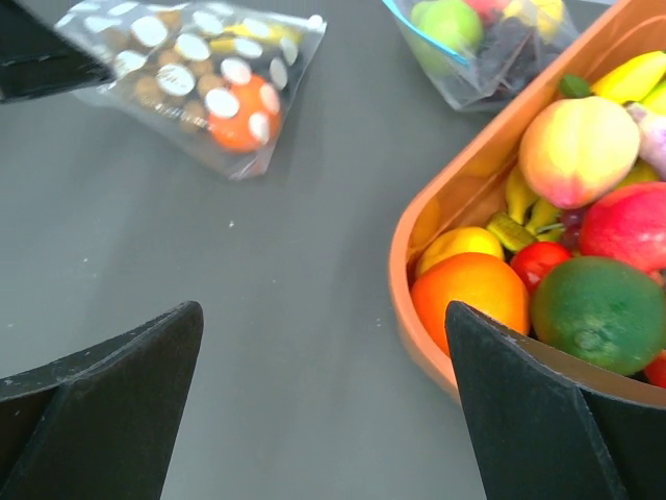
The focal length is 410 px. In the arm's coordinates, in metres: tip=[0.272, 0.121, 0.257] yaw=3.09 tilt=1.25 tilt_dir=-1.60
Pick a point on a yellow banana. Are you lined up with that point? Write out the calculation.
Yellow banana: at (630, 82)
Going straight down, the gripper lands at: (337, 373)
Error right in the picture ≈ 0.223 m
Error up in the picture ≈ 0.197 m
Picture right, in the arm's axes = (cos(yaw), sin(yaw)) = (cos(3.09), sin(3.09)) = (-0.999, 0.052)
Picture up, in the arm's axes = (-sin(yaw), cos(yaw)) = (-0.052, -0.999)
Move = error right × picture right + error up × picture up = 0.223 × (-0.999, 0.052) + 0.197 × (-0.052, -0.999) = (-0.233, -0.185) m
New position = tip + move = (0.272, 0.121) + (-0.233, -0.185) = (0.039, -0.064) m
Distance to move = √((-0.233)² + (-0.185)²) = 0.298 m
Lined up (within 0.02 m)? 0.298 ≥ 0.02, so no
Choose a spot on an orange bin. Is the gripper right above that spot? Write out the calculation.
Orange bin: at (486, 155)
Going straight down, the gripper lands at: (337, 373)
Error right in the picture ≈ 0.108 m
Error up in the picture ≈ 0.135 m
Picture right, in the arm's axes = (cos(yaw), sin(yaw)) = (cos(3.09), sin(3.09)) = (-0.999, 0.052)
Picture up, in the arm's axes = (-sin(yaw), cos(yaw)) = (-0.052, -0.999)
Move = error right × picture right + error up × picture up = 0.108 × (-0.999, 0.052) + 0.135 × (-0.052, -0.999) = (-0.115, -0.129) m
New position = tip + move = (0.272, 0.121) + (-0.115, -0.129) = (0.157, -0.008) m
Distance to move = √((-0.115)² + (-0.129)²) = 0.173 m
Lined up (within 0.02 m)? 0.173 ≥ 0.02, so no
